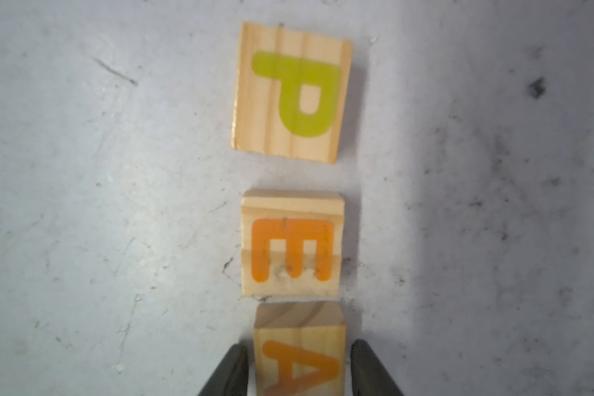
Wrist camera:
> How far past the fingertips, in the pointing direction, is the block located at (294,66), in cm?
1.2 centimetres.
